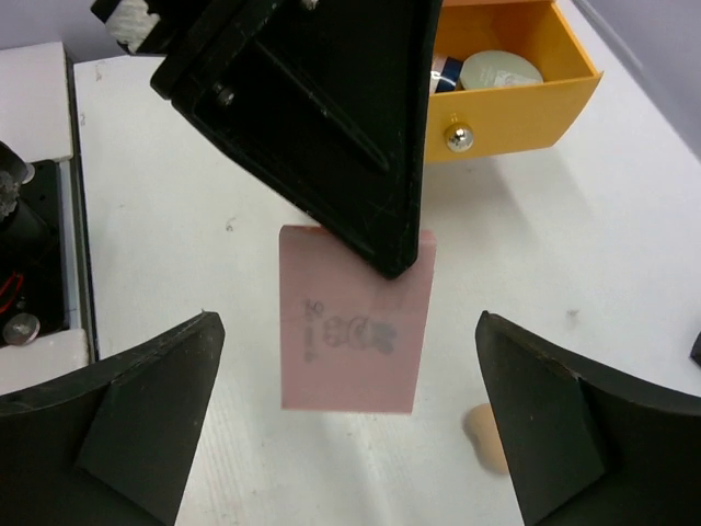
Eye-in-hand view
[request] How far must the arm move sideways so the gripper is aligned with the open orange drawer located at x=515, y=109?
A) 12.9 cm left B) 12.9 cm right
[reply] B) 12.9 cm right
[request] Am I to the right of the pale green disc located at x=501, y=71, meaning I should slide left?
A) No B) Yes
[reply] A) No
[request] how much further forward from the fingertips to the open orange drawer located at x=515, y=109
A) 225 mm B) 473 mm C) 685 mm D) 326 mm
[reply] A) 225 mm
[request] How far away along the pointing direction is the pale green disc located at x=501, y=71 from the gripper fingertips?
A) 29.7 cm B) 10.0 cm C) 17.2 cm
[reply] A) 29.7 cm
